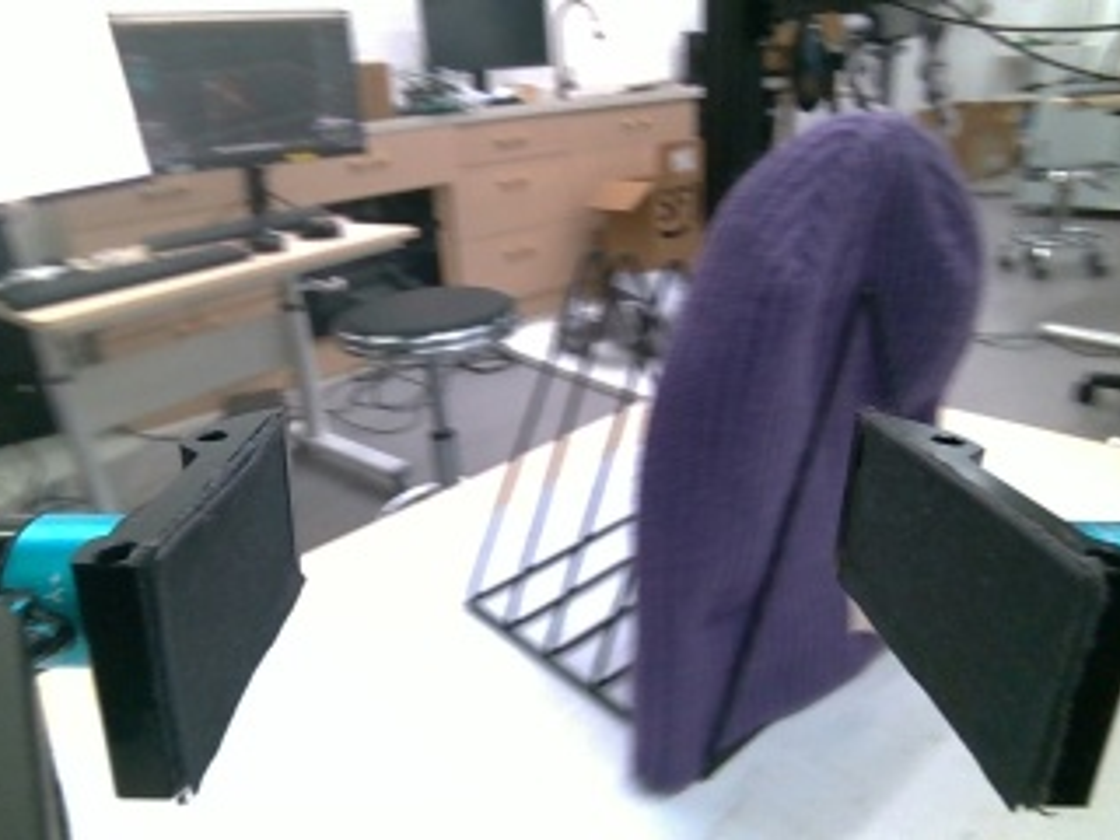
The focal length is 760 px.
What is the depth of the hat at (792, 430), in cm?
28.0
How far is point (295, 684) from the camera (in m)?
0.375
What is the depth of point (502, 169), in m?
2.947
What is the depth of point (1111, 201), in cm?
379.9
